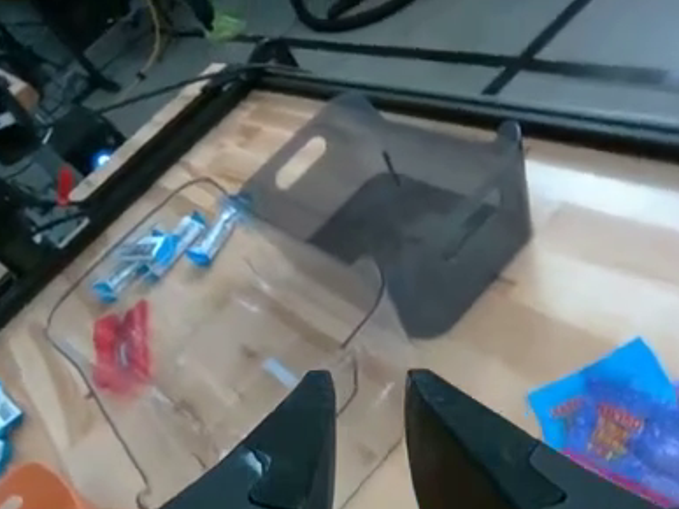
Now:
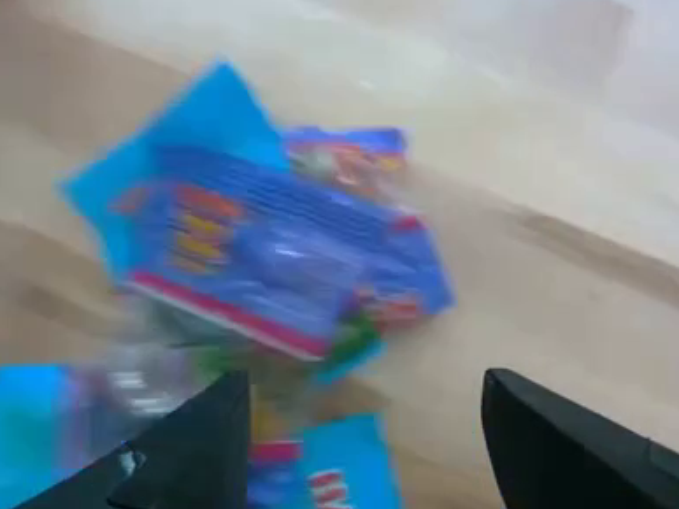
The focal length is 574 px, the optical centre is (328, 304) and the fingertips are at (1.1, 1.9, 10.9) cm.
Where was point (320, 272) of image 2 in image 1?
out of view
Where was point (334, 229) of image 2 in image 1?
out of view
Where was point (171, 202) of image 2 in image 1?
[593, 413]
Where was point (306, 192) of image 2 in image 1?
out of view
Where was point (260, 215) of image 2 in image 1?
[652, 426]
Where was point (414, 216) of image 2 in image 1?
out of view
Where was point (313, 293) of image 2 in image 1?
out of view
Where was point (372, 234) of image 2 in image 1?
out of view
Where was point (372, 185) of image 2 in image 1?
out of view
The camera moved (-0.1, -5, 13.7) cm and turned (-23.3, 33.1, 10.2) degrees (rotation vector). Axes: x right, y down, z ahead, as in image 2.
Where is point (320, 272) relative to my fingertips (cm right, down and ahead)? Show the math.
Same point in image 1: out of view, so can't triangulate
Depth by eye ≈ 16.7 cm
Right of the camera = (x − centre x) × depth / focal length = (320 − 328) × 16.7 / 574 = -0.2 cm
Down from the camera = (y − centre y) × depth / focal length = (272 − 304) × 16.7 / 574 = -0.9 cm
Offset = (right, down, depth) − fingertips = (-0.2, -0.9, 16.7) − (1.1, 1.9, 10.9) = (-1.3, -2.8, 5.8) cm
Between the fingers? no
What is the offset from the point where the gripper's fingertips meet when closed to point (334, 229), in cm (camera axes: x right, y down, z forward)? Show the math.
Same point in image 1: out of view, so can't triangulate
Depth by eye ≈ 16.8 cm
Right of the camera = (x − centre x) × depth / focal length = (334 − 328) × 16.8 / 574 = 0.2 cm
Down from the camera = (y − centre y) × depth / focal length = (229 − 304) × 16.8 / 574 = -2.2 cm
Offset = (right, down, depth) − fingertips = (0.2, -2.2, 16.8) − (1.1, 1.9, 10.9) = (-0.9, -4.1, 5.9) cm
Between the fingers? no
